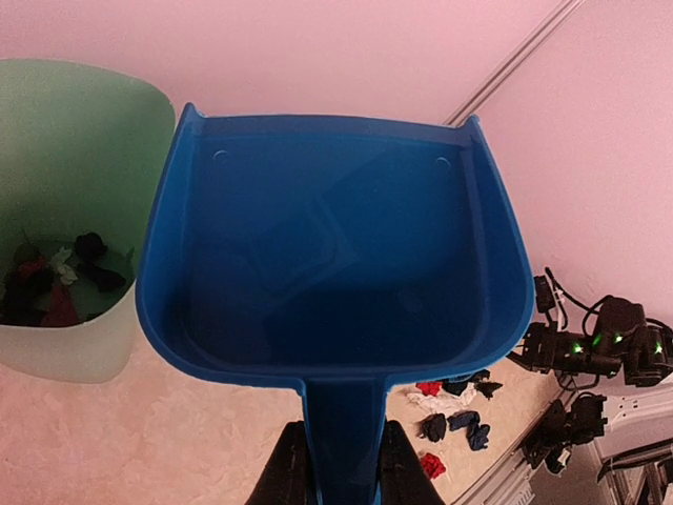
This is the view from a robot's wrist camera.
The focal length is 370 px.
Pixel x=108, y=119: less than 60 cm from camera?
yes
Guess how far pixel x=114, y=465 is from the lens.
30.5 cm
Is pixel x=64, y=213 in front of pixel x=43, y=93, as seen from the camera?
no
I need to know: is pixel x=241, y=419 over 20 cm from the camera?
yes
Camera-to-pixel x=442, y=152 range?
14.2 cm
I want to know how far pixel x=156, y=391 is from the camera.
37.1 cm
